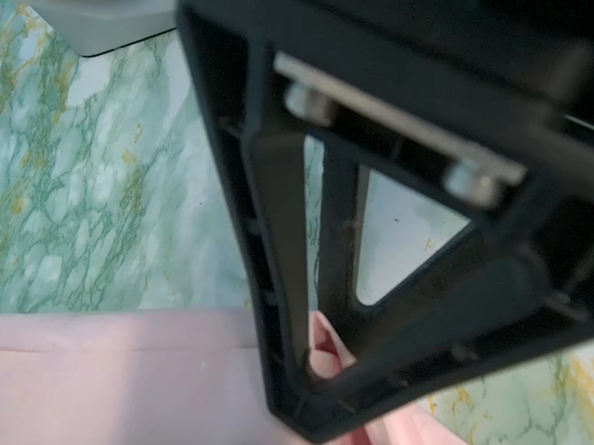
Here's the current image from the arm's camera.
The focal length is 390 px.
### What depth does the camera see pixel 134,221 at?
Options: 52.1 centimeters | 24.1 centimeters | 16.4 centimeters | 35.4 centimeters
24.1 centimeters

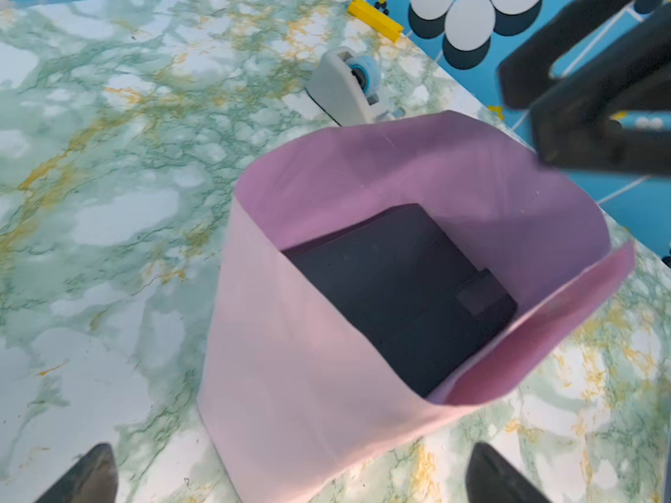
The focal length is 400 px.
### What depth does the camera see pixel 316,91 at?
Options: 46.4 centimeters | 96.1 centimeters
46.4 centimeters

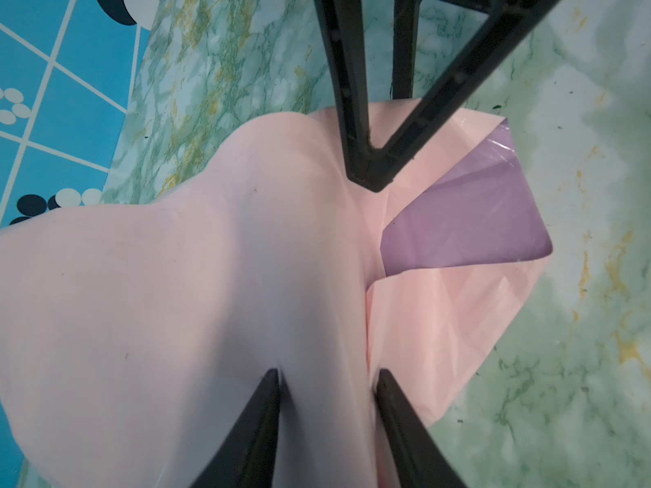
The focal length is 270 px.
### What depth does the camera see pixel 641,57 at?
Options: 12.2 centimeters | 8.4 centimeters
12.2 centimeters

